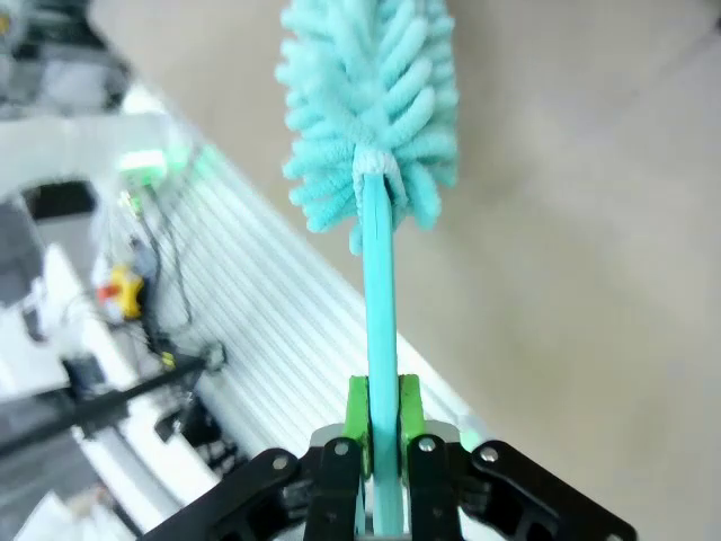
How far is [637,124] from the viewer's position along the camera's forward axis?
23.2 cm

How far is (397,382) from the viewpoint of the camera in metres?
0.122

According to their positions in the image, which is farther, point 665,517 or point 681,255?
point 665,517

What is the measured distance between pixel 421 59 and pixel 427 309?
24.7cm

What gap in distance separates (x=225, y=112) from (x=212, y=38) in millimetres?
98

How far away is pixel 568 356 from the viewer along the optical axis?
0.961ft

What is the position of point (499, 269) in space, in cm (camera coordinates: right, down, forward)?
(11.1, -0.8, 30.6)

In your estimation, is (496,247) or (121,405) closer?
(496,247)

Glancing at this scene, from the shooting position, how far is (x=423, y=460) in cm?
9.7

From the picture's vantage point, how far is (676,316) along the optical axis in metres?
0.244

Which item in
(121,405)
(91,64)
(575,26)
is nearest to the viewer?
(575,26)

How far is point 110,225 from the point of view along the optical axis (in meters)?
0.779

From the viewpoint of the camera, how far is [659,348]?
255 mm

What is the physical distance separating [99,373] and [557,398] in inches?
33.65

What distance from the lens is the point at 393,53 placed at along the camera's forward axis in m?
0.114

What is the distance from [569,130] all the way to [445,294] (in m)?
0.166

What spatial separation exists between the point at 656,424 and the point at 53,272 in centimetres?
110.7

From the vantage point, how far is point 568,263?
11.01 inches

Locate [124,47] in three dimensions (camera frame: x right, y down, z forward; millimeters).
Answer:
(-351, -347, 464)

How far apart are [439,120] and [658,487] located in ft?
1.246

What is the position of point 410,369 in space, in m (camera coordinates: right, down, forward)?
(0.068, 0.116, 0.518)

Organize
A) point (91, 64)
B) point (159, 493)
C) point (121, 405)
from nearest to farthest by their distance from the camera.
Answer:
point (121, 405) < point (159, 493) < point (91, 64)

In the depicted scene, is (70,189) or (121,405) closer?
(121,405)
